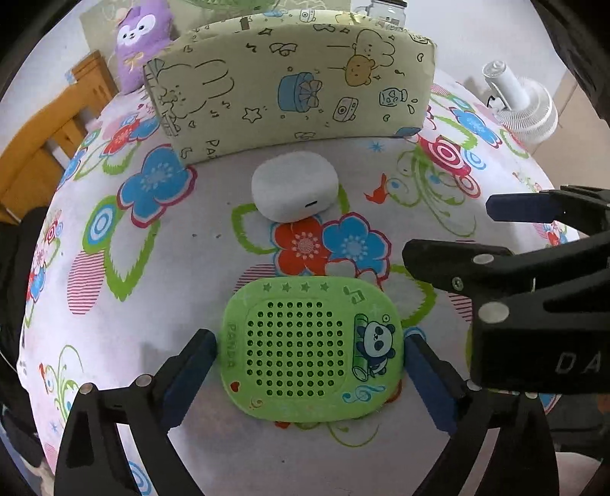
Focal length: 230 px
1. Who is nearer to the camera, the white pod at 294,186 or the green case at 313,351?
green case
